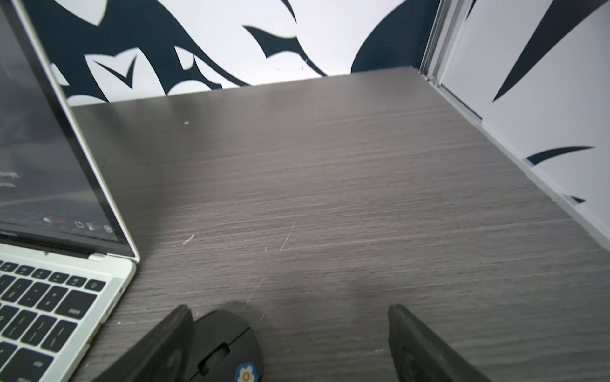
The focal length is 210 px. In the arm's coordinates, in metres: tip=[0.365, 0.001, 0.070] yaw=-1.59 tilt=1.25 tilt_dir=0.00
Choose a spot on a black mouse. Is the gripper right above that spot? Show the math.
Black mouse: pixel (227, 344)
Going straight down, the gripper lands at: (301, 347)
Error right in the image ≈ -0.047 m
Error up in the image ≈ 0.002 m
Image right, in the arm's axes = (cos(yaw), sin(yaw)) = (cos(-1.59), sin(-1.59)) = (-0.019, -1.000)
Image up, in the arm's axes = (-sin(yaw), cos(yaw)) = (1.000, -0.019)
Move = error right · image right + error up · image up = -0.047 · (-0.019, -1.000) + 0.002 · (1.000, -0.019) = (0.003, 0.047) m
New position = tip + move = (0.365, 0.001) + (0.003, 0.047) = (0.368, 0.048) m
Distance to move = √(0.003² + 0.047²) = 0.047 m
Lined up (within 0.02 m)? 0.047 ≥ 0.02, so no
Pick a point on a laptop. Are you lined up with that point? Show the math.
Laptop: pixel (49, 297)
Going straight down, the gripper lands at: (301, 347)
Error right in the image ≈ -0.198 m
Error up in the image ≈ 0.032 m
Image right, in the arm's axes = (cos(yaw), sin(yaw)) = (cos(-1.59), sin(-1.59)) = (-0.019, -1.000)
Image up, in the arm's axes = (-sin(yaw), cos(yaw)) = (1.000, -0.019)
Move = error right · image right + error up · image up = -0.198 · (-0.019, -1.000) + 0.032 · (1.000, -0.019) = (0.036, 0.197) m
New position = tip + move = (0.365, 0.001) + (0.036, 0.197) = (0.401, 0.198) m
Distance to move = √(0.036² + 0.197²) = 0.200 m
Lined up (within 0.02 m)? 0.200 ≥ 0.02, so no
